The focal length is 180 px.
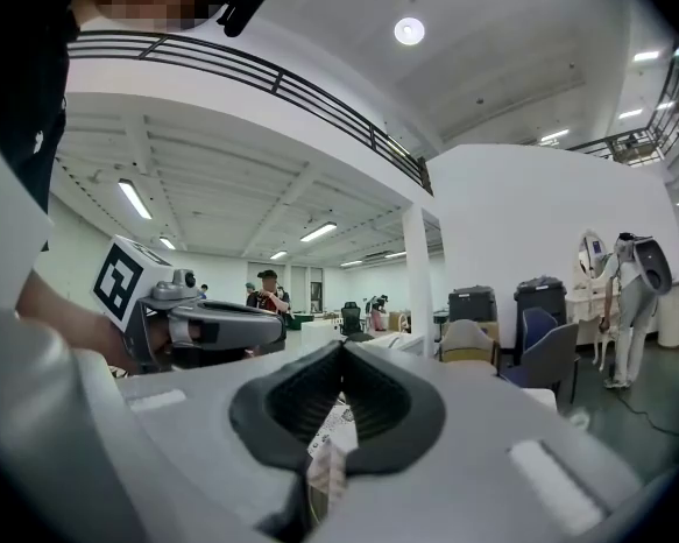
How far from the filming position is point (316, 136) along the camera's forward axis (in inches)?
53.79

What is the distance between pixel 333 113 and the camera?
72.41 inches

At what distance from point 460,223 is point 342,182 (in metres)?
2.07

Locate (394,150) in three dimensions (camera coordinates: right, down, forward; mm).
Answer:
(986, -2149, 2651)

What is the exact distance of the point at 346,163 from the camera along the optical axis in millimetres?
1573

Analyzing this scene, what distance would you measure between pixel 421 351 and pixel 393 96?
5317mm

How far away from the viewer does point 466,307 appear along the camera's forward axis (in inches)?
73.43

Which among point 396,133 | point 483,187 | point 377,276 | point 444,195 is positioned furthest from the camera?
point 377,276

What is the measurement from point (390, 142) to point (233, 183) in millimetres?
2724

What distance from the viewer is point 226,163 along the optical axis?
1.65m

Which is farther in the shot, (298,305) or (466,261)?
(298,305)

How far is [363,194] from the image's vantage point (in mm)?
2545

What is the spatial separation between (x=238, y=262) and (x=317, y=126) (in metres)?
4.99

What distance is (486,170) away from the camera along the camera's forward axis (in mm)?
2111

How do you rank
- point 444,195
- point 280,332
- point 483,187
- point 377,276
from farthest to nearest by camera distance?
point 377,276, point 444,195, point 483,187, point 280,332

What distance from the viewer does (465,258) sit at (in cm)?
248.0

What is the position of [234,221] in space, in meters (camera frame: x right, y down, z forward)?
(-2.161, -0.986, 3.212)

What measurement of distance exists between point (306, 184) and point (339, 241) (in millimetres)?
2490

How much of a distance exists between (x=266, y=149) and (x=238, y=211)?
5.333ft

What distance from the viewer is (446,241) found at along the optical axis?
108.23 inches

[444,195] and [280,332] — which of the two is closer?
[280,332]

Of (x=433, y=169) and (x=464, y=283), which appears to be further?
(x=433, y=169)

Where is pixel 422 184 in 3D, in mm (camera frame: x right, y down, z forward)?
(1695, -1750, 3124)
